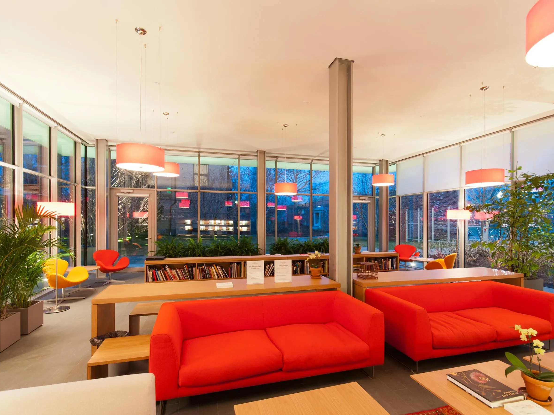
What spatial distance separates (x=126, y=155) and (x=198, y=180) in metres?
5.76

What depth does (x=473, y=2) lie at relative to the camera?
9.04 ft

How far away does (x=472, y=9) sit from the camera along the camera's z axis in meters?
2.85

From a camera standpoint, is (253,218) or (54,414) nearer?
(54,414)

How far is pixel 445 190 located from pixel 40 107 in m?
9.73

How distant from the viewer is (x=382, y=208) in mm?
10375

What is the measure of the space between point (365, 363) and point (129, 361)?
2140 mm

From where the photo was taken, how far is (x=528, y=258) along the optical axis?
5.33 metres

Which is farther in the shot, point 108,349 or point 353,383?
point 108,349

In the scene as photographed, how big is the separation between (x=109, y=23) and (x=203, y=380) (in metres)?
3.66

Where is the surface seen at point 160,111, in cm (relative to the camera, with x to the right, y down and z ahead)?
(-231, -190, 559)

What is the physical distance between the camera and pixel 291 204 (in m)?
9.69

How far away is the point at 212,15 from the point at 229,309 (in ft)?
10.1

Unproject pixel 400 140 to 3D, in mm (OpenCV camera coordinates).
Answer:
(3302, -1811, 7701)

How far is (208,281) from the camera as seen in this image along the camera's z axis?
146 inches

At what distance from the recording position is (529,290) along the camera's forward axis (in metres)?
3.61

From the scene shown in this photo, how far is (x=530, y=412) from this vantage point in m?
1.70

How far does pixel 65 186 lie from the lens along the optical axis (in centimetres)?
690

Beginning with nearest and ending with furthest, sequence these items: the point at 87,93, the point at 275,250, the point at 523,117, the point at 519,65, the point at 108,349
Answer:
the point at 108,349
the point at 519,65
the point at 87,93
the point at 523,117
the point at 275,250

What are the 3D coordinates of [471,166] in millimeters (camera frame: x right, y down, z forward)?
(4982, -1061, 7357)

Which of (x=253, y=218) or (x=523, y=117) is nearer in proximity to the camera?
(x=523, y=117)

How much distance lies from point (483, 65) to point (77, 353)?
21.0 ft

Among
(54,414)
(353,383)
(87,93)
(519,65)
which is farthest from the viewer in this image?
(87,93)
